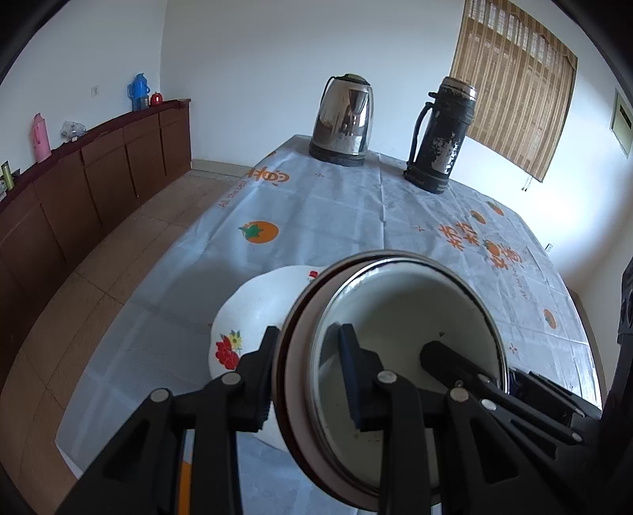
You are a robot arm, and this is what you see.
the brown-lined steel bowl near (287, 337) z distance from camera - 8.8 centimeters
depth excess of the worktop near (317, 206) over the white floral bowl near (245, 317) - 20.9 centimeters
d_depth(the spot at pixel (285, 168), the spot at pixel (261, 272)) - 22.2 centimeters
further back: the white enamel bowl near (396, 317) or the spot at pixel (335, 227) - the spot at pixel (335, 227)
